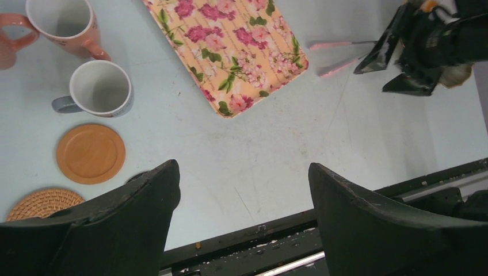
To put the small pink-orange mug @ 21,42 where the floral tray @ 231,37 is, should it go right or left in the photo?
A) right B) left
A
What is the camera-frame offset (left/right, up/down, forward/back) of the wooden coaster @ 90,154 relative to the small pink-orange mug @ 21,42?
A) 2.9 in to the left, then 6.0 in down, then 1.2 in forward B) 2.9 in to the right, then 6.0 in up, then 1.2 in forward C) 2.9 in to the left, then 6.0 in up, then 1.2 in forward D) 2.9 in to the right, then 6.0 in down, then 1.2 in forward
D
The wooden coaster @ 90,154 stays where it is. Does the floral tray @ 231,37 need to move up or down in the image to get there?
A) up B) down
B
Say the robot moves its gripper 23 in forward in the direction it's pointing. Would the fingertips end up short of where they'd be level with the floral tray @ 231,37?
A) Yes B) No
B
